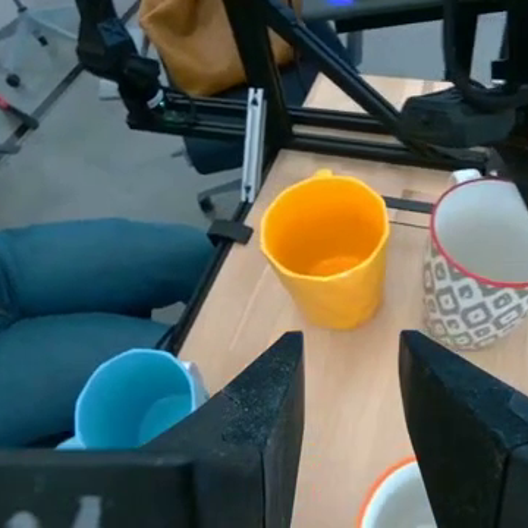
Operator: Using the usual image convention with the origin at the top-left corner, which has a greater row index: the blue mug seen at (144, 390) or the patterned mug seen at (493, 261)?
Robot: The blue mug
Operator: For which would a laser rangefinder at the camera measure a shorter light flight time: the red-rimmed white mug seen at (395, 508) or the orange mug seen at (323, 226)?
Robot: The red-rimmed white mug
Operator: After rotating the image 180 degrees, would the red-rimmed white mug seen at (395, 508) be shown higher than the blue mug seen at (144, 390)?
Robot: Yes
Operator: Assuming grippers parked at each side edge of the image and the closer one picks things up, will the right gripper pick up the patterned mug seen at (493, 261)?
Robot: Yes
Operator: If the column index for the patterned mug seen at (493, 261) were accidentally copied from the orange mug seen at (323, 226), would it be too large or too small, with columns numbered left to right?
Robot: Too small
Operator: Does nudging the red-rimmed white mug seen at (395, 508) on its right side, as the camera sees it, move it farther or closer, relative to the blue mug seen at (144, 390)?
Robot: Closer
